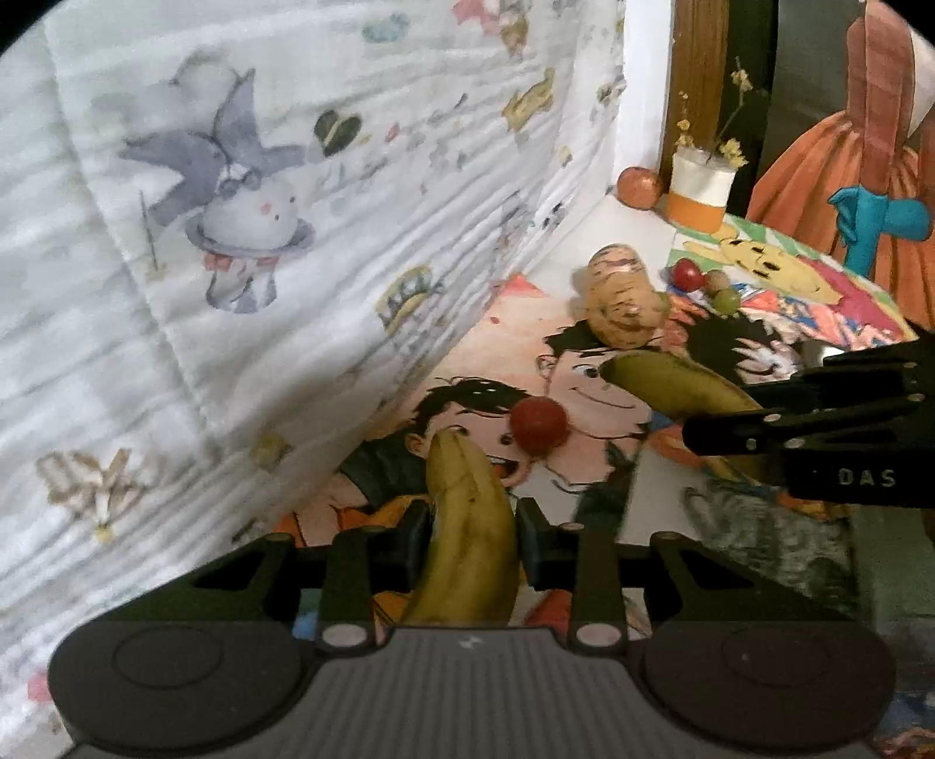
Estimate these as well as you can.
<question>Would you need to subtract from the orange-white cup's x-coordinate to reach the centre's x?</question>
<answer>Yes.</answer>
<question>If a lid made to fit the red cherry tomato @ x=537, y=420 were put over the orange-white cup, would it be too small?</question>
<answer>Yes.</answer>
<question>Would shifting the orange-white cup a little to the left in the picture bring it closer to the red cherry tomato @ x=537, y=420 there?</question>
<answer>Yes.</answer>
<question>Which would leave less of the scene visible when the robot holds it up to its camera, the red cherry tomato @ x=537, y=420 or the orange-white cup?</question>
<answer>The orange-white cup.</answer>
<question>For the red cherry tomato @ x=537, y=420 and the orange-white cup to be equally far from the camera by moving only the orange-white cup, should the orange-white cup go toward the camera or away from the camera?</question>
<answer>Toward the camera.</answer>
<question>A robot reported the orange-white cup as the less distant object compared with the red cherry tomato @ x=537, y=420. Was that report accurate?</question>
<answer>No.</answer>
